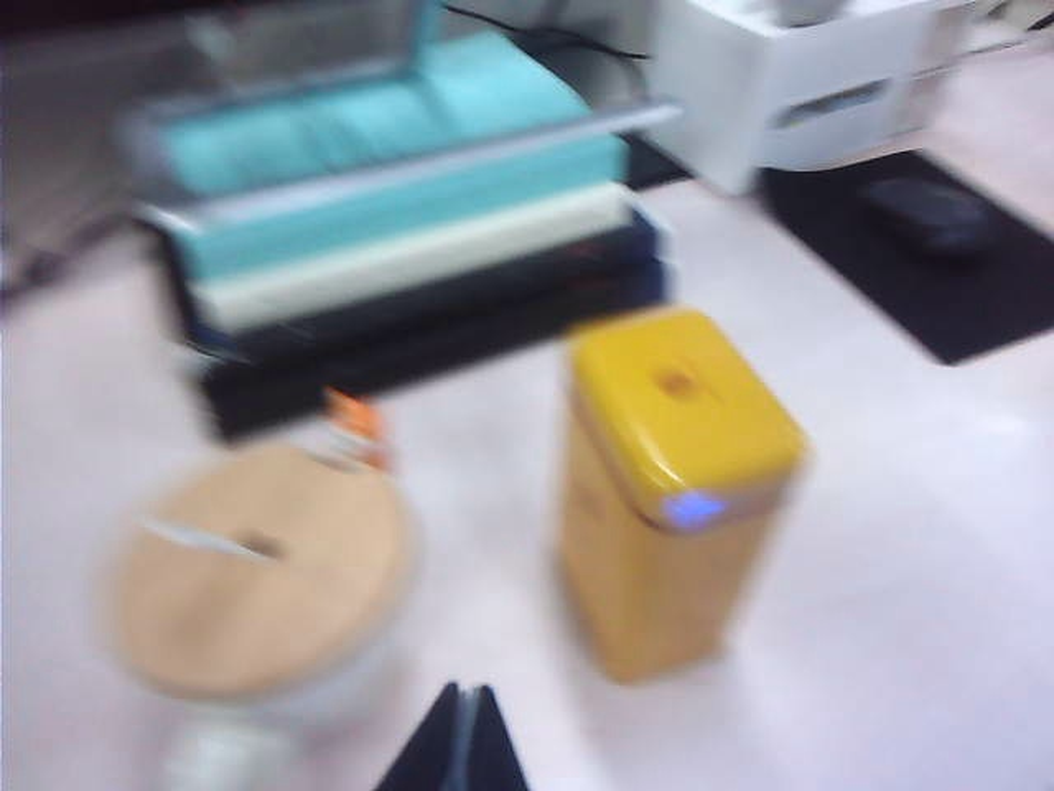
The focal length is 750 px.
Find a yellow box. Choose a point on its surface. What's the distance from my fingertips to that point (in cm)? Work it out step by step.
Where the fingertips would meet: at (467, 697), depth ≈ 9.5 cm
Yellow box: at (685, 452), depth ≈ 23.1 cm
Ahead = object depth − fingertip depth = 23.1 − 9.5 = 13.6 cm
Right of the fingertips ≈ 5.4 cm
Down from the fingertips ≈ -2.1 cm
Total distance = √(ahead² + right² + down²) = √(13.6² + 5.4² + (-2.1)²) = 14.8 cm
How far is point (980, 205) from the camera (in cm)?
57.8
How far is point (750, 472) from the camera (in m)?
0.228
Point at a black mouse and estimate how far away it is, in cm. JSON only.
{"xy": [942, 221], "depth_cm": 51.1}
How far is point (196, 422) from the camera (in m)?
0.419
